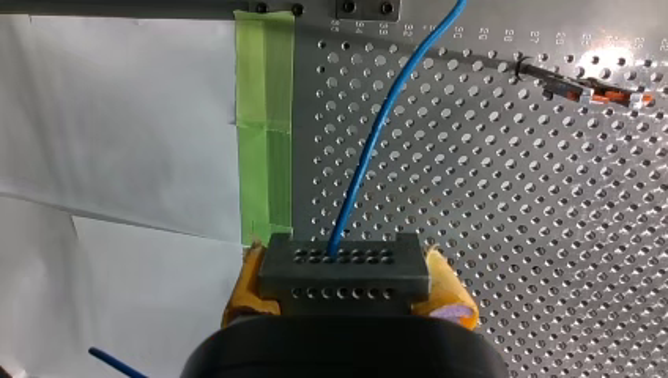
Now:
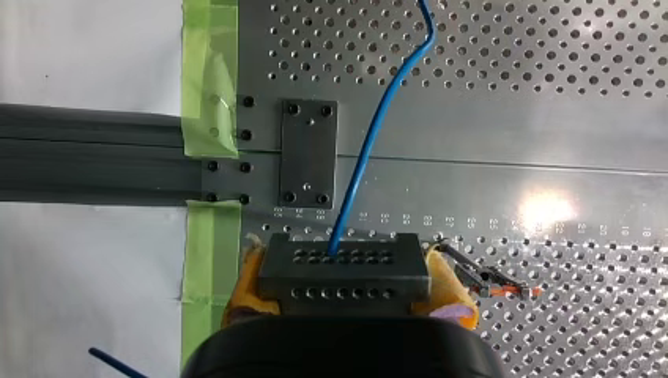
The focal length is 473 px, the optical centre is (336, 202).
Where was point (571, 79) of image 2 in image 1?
out of view
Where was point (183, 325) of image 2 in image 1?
[239, 150]
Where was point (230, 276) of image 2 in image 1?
[285, 99]
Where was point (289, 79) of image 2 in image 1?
out of view
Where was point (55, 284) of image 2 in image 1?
[108, 105]
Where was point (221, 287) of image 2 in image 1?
[275, 111]
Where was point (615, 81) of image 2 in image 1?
out of view
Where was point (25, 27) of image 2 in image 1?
out of view
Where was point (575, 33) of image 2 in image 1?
out of view
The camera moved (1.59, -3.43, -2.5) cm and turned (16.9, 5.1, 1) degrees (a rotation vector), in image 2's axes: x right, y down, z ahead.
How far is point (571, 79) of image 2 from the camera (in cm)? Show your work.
Match in image 1: out of view, so can't triangulate
Estimated depth ≈ 43.1 cm
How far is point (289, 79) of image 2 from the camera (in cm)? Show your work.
Match in image 1: out of view, so can't triangulate
Estimated depth ≈ 43.3 cm
